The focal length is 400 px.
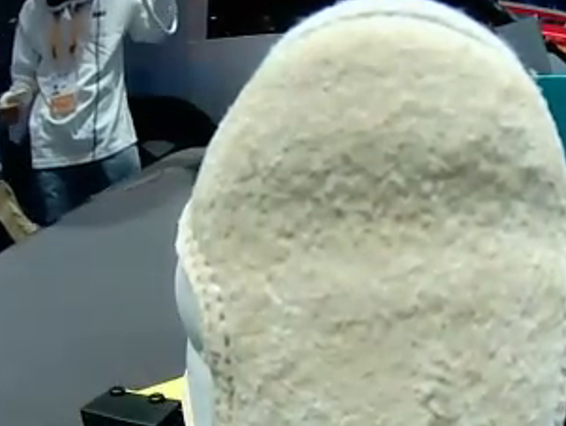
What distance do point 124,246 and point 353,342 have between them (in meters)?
0.33

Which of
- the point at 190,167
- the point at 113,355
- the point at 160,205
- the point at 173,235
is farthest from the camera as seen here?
the point at 190,167

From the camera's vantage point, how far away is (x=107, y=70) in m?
1.10

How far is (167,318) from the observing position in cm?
22.1

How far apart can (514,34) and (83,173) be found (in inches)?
48.91

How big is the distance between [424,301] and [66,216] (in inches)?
20.32

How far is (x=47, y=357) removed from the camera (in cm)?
18.5

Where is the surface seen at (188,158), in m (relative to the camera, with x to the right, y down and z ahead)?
(-0.203, -0.114, 0.823)

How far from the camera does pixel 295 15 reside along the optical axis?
2.40 metres

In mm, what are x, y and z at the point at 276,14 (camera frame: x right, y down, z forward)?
(-98, -1303, 2406)

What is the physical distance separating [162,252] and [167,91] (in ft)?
8.13

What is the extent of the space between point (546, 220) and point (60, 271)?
1.134 ft

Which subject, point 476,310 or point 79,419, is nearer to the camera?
point 476,310

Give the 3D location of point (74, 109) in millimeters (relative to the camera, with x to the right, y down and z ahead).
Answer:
(-658, -311, 1079)

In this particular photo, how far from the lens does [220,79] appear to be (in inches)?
98.25

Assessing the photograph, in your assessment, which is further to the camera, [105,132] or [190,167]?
[105,132]

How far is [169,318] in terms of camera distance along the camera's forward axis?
0.724 ft

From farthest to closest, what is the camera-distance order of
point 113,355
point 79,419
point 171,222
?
point 171,222, point 113,355, point 79,419

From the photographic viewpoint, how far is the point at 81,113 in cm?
109.0

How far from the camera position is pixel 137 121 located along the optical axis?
2.60m

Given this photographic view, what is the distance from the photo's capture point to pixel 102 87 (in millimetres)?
1099

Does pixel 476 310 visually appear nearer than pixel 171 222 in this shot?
Yes

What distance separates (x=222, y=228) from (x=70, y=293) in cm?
25.9
